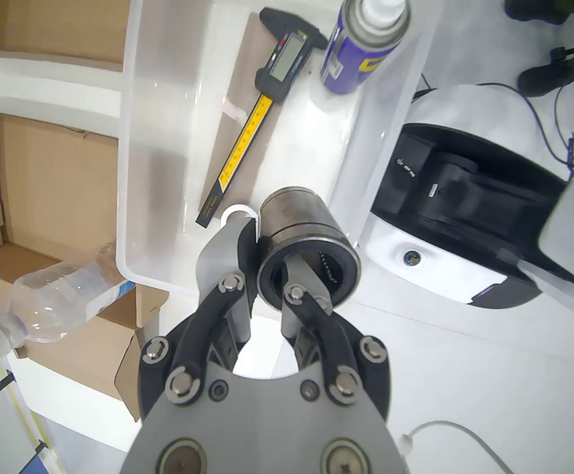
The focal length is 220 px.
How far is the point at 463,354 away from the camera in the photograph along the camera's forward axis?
1.122m

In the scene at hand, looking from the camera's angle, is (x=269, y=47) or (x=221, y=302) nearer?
(x=221, y=302)

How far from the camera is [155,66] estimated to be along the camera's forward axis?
16.6 cm

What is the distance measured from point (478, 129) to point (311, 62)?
601mm

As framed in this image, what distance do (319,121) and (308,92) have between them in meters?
0.030

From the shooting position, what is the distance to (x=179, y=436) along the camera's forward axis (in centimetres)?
5.0

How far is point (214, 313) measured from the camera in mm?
83

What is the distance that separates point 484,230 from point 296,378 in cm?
82.2

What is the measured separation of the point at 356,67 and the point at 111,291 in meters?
0.303

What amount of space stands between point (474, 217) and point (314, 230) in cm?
77.1

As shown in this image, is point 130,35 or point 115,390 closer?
point 130,35

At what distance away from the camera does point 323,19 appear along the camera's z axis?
0.643 feet

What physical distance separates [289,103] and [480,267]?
2.523 feet

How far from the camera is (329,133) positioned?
227mm

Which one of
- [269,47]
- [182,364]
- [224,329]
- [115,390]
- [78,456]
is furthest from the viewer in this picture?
[78,456]

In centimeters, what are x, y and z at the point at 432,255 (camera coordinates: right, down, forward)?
(48.1, 4.7, 62.3)

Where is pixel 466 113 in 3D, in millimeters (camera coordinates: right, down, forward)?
(512, -330, 524)

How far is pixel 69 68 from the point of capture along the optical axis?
0.232 meters

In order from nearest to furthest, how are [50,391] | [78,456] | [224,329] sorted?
[224,329] → [50,391] → [78,456]

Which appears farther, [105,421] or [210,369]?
[105,421]

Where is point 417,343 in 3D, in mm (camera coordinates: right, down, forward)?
(796, 567, 1131)

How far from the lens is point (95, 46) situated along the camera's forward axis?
0.727ft

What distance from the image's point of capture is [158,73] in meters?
0.172
